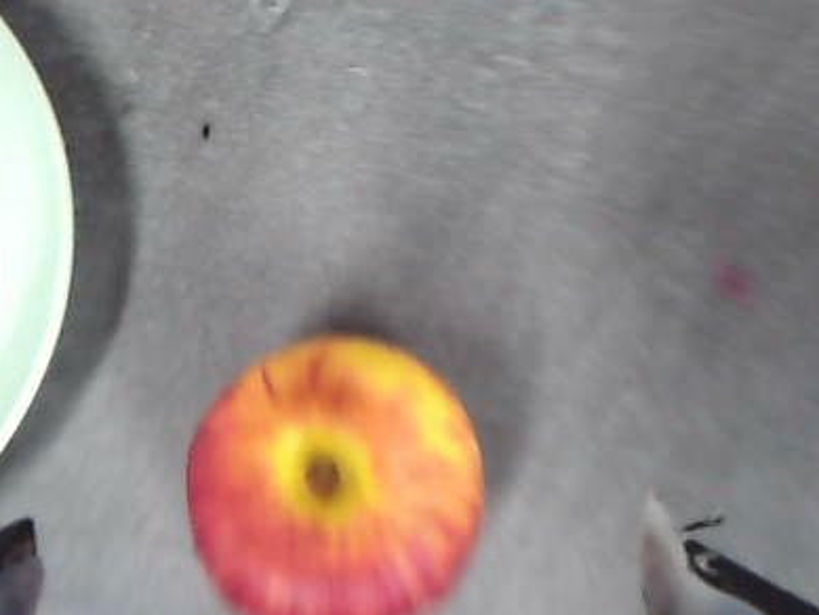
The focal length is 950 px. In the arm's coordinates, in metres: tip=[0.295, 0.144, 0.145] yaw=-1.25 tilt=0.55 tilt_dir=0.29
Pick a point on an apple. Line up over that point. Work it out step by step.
Apple: pixel (335, 462)
Spot straight below the gripper: (340, 543)
Gap right in the image: about -0.002 m
Gap up in the image: about 0.017 m
Image right, in the arm's axes = (cos(yaw), sin(yaw)) = (cos(-1.25), sin(-1.25)) = (0.315, -0.949)
Image up, in the arm's axes = (-sin(yaw), cos(yaw)) = (0.949, 0.315)
Move = gap right * image right + gap up * image up = -0.002 * (0.315, -0.949) + 0.017 * (0.949, 0.315) = (0.016, 0.007) m
Goal = tip + move = (0.295, 0.144) + (0.016, 0.007) = (0.311, 0.151) m
Length of the move = sqrt(0.016^2 + 0.007^2) = 0.017 m
Lined up already (within 0.02 m)? 0.017 < 0.02, so yes
